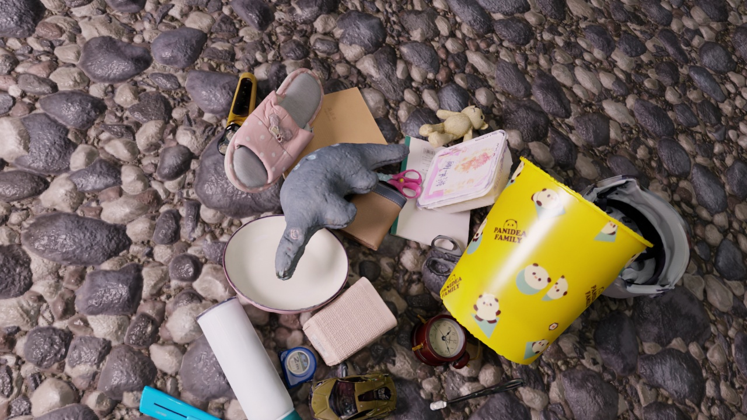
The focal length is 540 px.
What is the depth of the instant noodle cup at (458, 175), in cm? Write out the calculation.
Edges: (427, 170), (509, 170)
Real size across the view ~ 14.5 cm
Size in pixels = 509 - 427 = 82 px
Distance = focal length * real size / size in pixels = 540 * 14.5 / 82 = 95.5 cm
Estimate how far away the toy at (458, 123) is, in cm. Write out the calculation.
Edges: (418, 132), (484, 117)
Real size across the view ~ 13.1 cm
Size in pixels = sqrt((484 - 418)**2 + (132 - 117)**2) = 68 px
Distance = focal length * real size / size in pixels = 540 * 13.1 / 68 = 104.0 cm
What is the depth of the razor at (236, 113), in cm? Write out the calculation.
Edges: (250, 72), (223, 154)
Real size across the view ~ 14.7 cm
Size in pixels = sqrt((250 - 223)**2 + (154 - 72)**2) = 86 px
Distance = focal length * real size / size in pixels = 540 * 14.7 / 86 = 92.3 cm
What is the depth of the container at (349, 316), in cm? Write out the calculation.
Edges: (314, 347), (382, 298)
Real size across the view ~ 13.0 cm
Size in pixels = sqrt((382 - 314)**2 + (347 - 298)**2) = 84 px
Distance = focal length * real size / size in pixels = 540 * 13.0 / 84 = 83.6 cm
